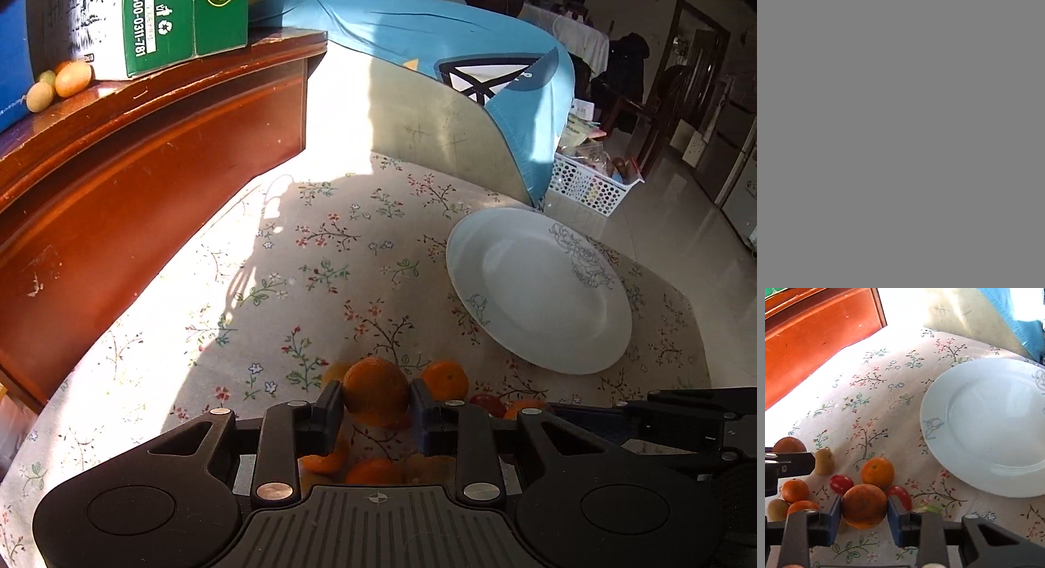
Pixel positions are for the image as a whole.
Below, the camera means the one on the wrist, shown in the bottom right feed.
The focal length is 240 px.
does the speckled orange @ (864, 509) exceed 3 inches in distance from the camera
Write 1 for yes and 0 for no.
1

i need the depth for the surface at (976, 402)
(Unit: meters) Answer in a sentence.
Along the camera's viewing axis, the surface at (976, 402) is 0.284 meters out.

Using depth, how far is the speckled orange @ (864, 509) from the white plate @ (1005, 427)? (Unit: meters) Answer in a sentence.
As the crow flies, the speckled orange @ (864, 509) to the white plate @ (1005, 427) is 0.191 meters.

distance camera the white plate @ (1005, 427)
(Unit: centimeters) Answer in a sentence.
The depth of the white plate @ (1005, 427) is 25.3 centimeters.

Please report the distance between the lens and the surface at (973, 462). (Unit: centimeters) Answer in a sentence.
The estimated depth of the surface at (973, 462) from the camera is 22.6 centimeters.

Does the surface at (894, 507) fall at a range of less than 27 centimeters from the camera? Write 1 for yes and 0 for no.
1

